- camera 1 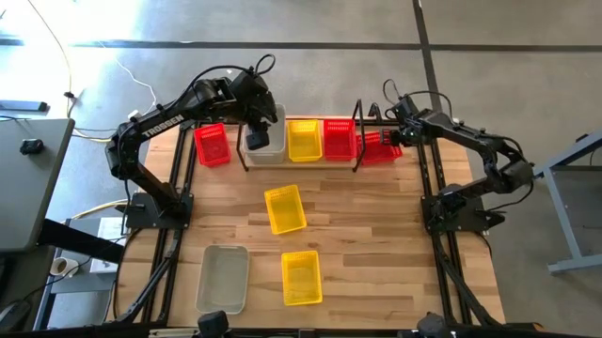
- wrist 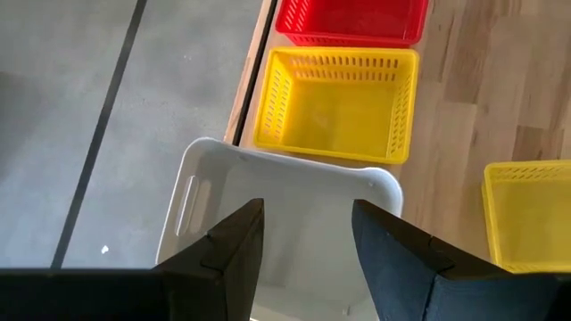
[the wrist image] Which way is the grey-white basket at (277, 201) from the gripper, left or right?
Horizontally, the grey-white basket at (277, 201) is offset from the gripper to the left.
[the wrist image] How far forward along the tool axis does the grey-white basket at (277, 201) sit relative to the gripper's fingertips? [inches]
Along where the gripper points, the separation between its tips and the grey-white basket at (277, 201) is 8 inches.
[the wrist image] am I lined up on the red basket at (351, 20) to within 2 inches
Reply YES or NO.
NO
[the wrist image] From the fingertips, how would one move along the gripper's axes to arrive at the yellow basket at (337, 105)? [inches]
The gripper-frame move from the fingertips to the yellow basket at (337, 105) is 2 inches right, 0 inches up and 10 inches forward.
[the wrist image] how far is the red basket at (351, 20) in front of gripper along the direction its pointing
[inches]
The forward offset of the red basket at (351, 20) from the gripper's fingertips along the gripper's pointing direction is 13 inches.
